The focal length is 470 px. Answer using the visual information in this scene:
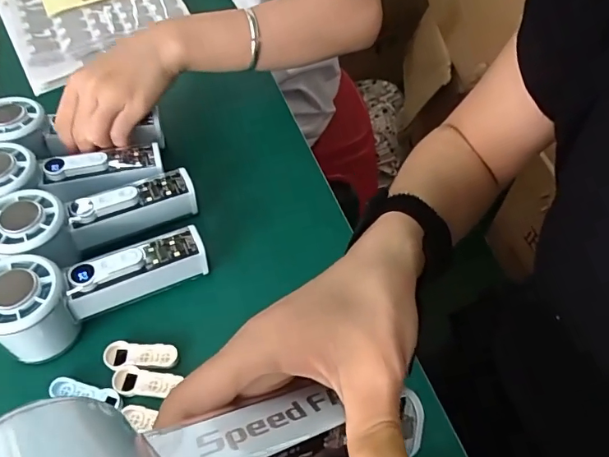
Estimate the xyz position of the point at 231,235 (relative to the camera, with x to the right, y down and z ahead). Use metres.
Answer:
(-0.063, 0.006, 0.404)

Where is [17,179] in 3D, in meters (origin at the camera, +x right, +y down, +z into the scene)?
(-0.224, -0.038, 0.361)

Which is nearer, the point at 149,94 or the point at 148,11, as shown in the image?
the point at 149,94

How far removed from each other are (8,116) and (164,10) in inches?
10.21

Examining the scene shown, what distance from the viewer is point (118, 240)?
0.381m

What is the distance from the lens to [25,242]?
1.056 feet

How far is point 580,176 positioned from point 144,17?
1.701ft

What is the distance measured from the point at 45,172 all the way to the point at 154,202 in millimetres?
93

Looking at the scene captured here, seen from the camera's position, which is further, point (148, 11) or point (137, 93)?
point (148, 11)

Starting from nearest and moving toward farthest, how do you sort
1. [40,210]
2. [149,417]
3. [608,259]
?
1. [608,259]
2. [149,417]
3. [40,210]

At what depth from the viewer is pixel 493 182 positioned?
327 mm

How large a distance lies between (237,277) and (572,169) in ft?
0.790

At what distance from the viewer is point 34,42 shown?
523mm

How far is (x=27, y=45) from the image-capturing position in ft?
1.714

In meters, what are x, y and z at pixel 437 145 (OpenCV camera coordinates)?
(0.090, -0.056, 0.326)

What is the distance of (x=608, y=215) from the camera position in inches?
8.73

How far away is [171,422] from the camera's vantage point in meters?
0.161

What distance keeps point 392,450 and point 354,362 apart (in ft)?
0.104

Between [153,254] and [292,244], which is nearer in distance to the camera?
[153,254]

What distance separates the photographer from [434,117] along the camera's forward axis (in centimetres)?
111.1

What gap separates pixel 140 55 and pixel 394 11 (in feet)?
3.806

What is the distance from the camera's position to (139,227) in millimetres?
381

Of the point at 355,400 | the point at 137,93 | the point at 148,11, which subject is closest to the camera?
the point at 355,400
